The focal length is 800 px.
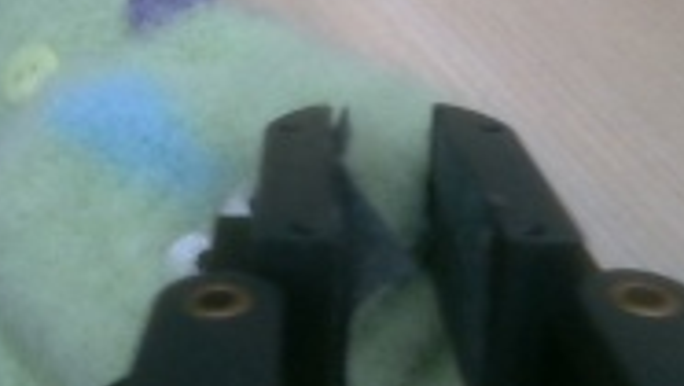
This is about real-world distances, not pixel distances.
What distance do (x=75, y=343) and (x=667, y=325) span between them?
65mm

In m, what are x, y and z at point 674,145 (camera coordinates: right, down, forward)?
(0.062, -0.009, 0.152)

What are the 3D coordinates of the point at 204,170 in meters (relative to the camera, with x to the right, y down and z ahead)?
(-0.017, -0.003, 0.099)

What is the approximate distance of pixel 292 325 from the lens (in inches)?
2.92

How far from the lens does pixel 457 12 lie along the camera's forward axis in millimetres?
169

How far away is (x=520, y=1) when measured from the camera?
16.8 centimetres

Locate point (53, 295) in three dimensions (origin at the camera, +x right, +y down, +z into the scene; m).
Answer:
(-0.035, 0.012, 0.097)

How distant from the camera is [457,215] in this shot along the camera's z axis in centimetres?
8.8

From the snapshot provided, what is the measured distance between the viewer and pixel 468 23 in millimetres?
167

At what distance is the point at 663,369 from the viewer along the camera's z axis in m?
0.061

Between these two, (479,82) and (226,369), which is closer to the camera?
(226,369)

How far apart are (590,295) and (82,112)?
0.067 meters

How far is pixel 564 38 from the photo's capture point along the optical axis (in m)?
0.164

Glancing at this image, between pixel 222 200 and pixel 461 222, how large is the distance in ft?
0.097

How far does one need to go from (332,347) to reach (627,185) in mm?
93

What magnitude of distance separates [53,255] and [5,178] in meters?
0.017

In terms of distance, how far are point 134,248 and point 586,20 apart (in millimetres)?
110

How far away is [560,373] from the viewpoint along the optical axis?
0.248 ft

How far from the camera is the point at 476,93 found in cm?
16.1
